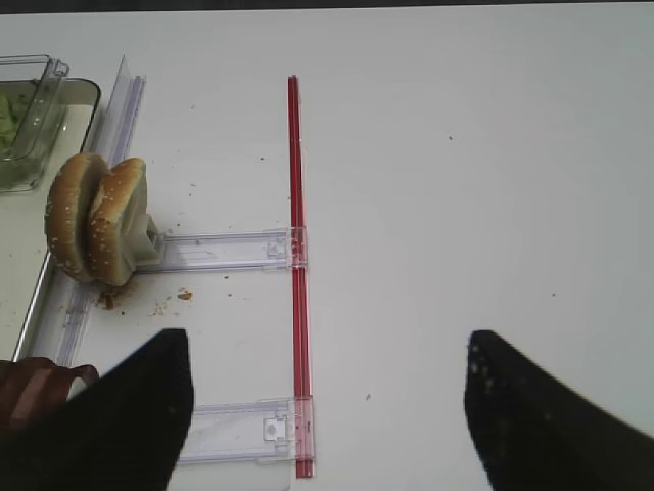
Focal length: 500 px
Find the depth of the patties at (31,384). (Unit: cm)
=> Somewhere near 25.2 cm.
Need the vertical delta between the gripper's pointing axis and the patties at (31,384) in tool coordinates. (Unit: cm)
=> Jog 9.0 cm down.
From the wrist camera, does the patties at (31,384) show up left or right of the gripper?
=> left
